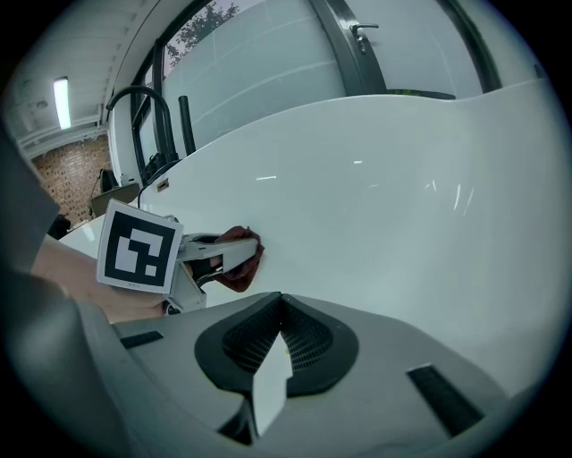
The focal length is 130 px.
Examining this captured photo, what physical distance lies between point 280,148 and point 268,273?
0.700ft

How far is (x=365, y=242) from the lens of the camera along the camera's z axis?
0.170 meters

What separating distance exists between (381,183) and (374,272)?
0.124 meters

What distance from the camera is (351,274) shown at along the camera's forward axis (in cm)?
18.6

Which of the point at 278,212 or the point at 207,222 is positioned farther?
the point at 207,222

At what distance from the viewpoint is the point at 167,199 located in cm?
34.8

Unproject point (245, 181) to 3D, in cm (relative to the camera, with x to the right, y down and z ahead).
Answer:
(-6.7, -8.1, 22.0)

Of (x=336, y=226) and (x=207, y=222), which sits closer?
(x=336, y=226)

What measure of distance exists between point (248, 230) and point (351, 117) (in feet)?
0.743

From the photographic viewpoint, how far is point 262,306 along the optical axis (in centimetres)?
8.2

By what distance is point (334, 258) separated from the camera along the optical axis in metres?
0.192

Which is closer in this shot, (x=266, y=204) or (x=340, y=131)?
(x=340, y=131)

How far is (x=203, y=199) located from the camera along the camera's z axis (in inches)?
10.73

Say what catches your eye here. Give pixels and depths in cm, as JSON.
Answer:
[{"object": "cloth", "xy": [240, 282], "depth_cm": 20.4}]

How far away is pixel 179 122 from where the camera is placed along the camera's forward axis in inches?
31.96

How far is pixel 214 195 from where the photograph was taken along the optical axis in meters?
0.255

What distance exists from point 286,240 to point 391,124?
8.83 inches

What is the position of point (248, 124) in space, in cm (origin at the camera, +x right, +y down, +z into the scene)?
(-6.2, -17.7, 19.4)
